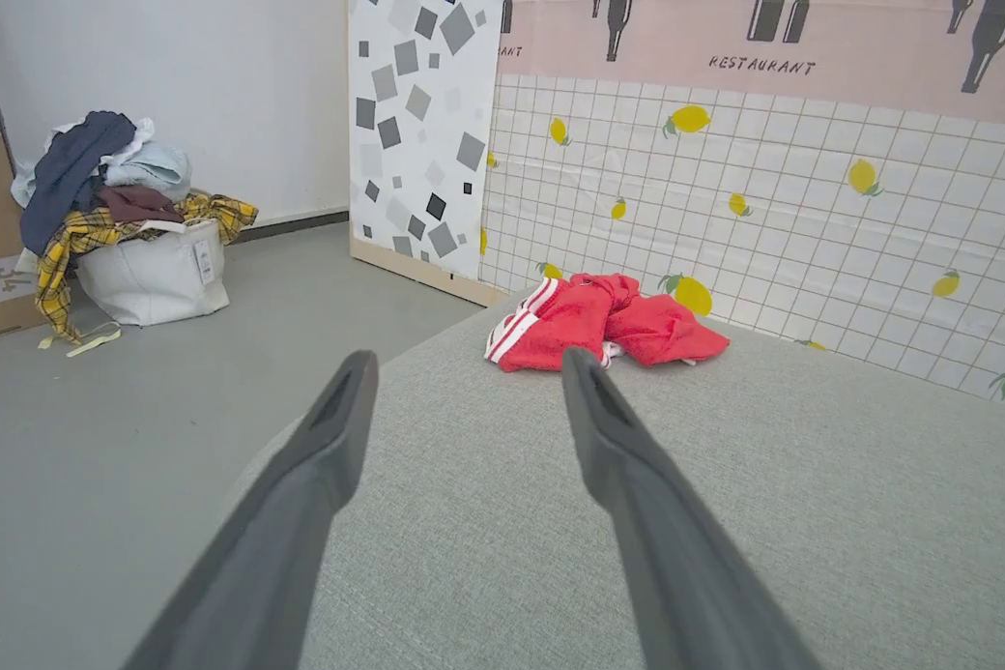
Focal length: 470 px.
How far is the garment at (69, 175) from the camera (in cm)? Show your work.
True span ~ 35.6 cm
Edges: (27, 247), (107, 112)
Apparent span = sqrt((107 - 27)**2 + (247 - 112)**2) = 157 px
Distance = focal length * true span / apparent span = 470 * 35.6 / 157 = 106.6 cm
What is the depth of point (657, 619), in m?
0.061
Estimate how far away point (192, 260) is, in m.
1.185
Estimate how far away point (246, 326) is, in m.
1.258
